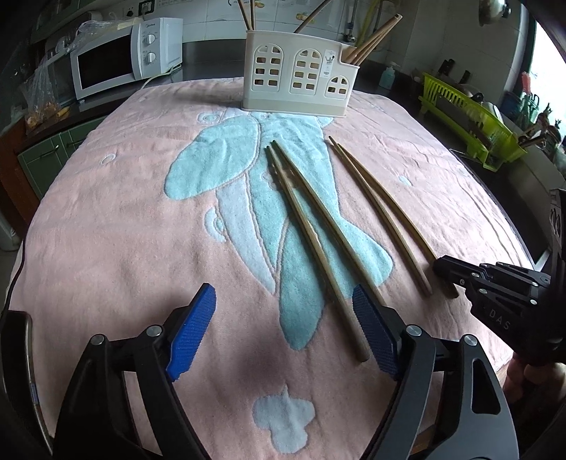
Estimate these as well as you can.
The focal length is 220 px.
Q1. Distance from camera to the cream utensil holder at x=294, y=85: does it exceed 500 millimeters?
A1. nope

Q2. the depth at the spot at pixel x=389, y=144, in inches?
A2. Measured from the camera, the spot at pixel x=389, y=144 is 12.4 inches away.

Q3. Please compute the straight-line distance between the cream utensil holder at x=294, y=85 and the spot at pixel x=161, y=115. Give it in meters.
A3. Measured in 3D, the distance from the cream utensil holder at x=294, y=85 to the spot at pixel x=161, y=115 is 0.228 meters.

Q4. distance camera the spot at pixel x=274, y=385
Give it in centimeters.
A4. In camera coordinates, the spot at pixel x=274, y=385 has a depth of 10.5 centimeters.

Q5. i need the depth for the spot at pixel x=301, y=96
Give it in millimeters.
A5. In this image, the depth of the spot at pixel x=301, y=96 is roughly 315 millimeters.

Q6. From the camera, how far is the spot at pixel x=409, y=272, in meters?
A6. Seen from the camera, the spot at pixel x=409, y=272 lies at a depth of 0.169 meters.

